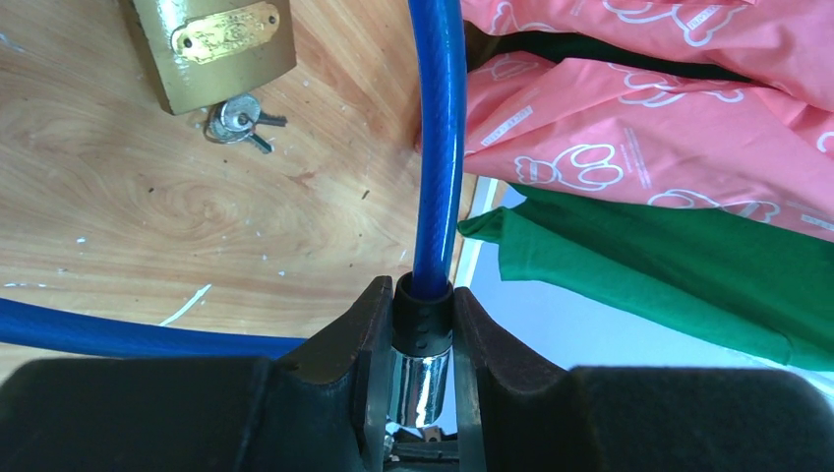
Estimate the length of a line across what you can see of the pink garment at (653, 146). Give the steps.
Real size ≈ 7.9 cm
Edges: (643, 203), (666, 75)
Apparent size = √((666 − 643)² + (203 − 75)²) = 130 px
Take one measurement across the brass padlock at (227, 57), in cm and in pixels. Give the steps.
Real size ≈ 6.5 cm
Edges: (142, 57), (295, 57)
Apparent size = 295 − 142 = 153 px
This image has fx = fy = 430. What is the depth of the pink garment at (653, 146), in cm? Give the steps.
Distance from the camera = focal length × real size / apparent size = 430 × 7.9 / 130 = 26.1 cm
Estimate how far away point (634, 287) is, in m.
0.265
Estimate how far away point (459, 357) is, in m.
0.107
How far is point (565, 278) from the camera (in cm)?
27.1
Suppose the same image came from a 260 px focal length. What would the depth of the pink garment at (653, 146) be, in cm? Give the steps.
Distance from the camera = focal length × real size / apparent size = 260 × 7.9 / 130 = 15.8 cm
